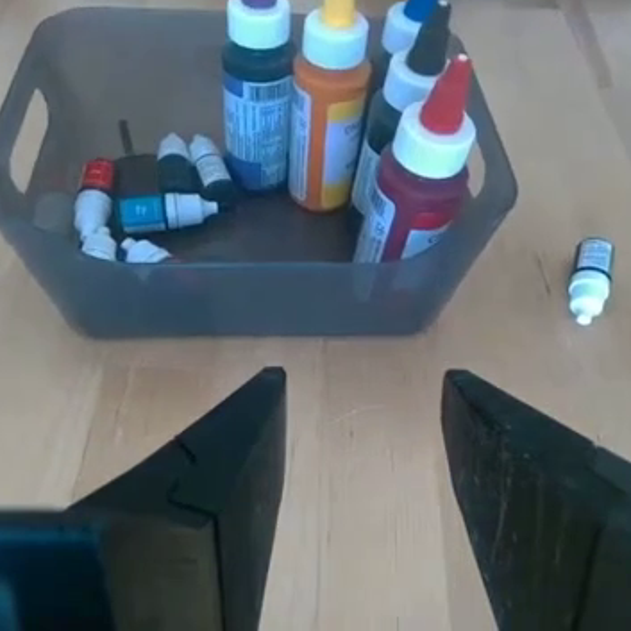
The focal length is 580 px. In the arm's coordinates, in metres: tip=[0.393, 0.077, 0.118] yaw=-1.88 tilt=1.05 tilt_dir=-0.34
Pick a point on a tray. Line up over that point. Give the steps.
Tray: pixel (242, 283)
Spot straight below the gripper: (322, 577)
Gap right in the picture ≈ -0.032 m
Gap up in the picture ≈ 0.088 m
Picture right, in the arm's axes = (cos(yaw), sin(yaw)) = (cos(-1.88), sin(-1.88)) = (-0.304, -0.953)
Picture up, in the arm's axes = (-sin(yaw), cos(yaw)) = (0.953, -0.304)
Move = gap right × picture right + gap up × picture up = -0.032 × (-0.304, -0.953) + 0.088 × (0.953, -0.304) = (0.094, 0.004) m
Goal = tip + move = (0.393, 0.077) + (0.094, 0.004) = (0.487, 0.081) m
Length of the move = √(0.094² + 0.004²) = 0.094 m
Already lined up (within 0.02 m)? 0.094 ≥ 0.02, so no
